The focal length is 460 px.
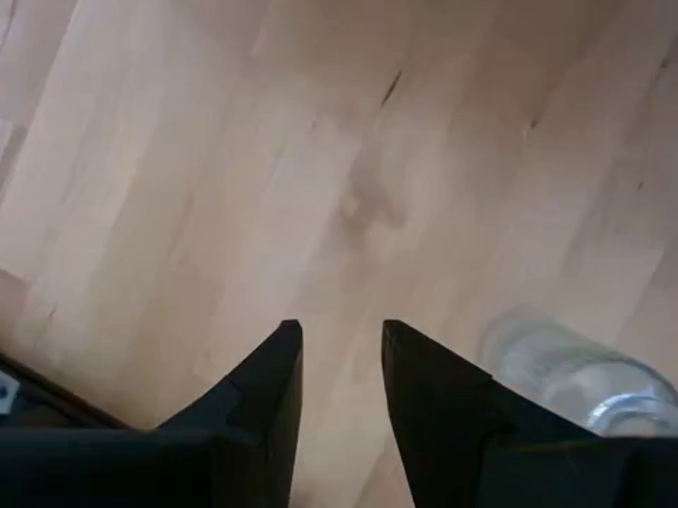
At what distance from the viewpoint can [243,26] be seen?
0.307 metres

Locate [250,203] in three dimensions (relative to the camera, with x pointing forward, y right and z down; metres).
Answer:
(0.308, -0.061, -0.034)

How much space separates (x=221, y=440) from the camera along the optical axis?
36mm

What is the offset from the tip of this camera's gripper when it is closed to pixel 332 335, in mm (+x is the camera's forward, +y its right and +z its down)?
(194, -5, 33)

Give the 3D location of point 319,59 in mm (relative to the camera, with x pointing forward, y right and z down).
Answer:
(302, -13, -128)

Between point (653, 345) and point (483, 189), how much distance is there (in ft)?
0.441

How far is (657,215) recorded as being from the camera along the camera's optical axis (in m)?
0.284

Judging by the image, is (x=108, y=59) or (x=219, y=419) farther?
(x=108, y=59)

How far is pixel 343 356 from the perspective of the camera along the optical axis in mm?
303

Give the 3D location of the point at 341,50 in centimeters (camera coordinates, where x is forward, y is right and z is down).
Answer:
(30.1, 0.1, -13.3)

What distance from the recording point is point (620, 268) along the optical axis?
286 millimetres

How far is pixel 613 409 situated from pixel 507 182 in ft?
0.530

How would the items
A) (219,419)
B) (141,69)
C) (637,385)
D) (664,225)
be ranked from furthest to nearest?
(141,69), (664,225), (637,385), (219,419)

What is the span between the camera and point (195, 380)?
0.313 m

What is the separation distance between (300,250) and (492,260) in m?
0.121

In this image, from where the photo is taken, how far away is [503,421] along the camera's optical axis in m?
0.063

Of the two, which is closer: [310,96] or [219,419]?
[219,419]

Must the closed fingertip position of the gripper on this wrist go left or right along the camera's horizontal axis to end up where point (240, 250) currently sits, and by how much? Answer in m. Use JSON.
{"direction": "left", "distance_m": 0.068}

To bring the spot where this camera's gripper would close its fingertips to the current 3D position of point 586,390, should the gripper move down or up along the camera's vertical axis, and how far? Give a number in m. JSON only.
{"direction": "down", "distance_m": 0.029}

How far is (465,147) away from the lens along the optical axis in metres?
0.294

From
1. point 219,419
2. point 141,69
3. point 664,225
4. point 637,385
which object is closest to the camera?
point 219,419

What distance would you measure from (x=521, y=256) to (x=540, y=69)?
114 mm

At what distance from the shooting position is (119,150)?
316 mm

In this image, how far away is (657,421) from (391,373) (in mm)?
119

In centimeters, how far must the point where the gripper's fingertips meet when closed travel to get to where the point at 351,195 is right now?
20.0

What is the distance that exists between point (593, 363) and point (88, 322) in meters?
0.313

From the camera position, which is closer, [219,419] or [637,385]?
[219,419]
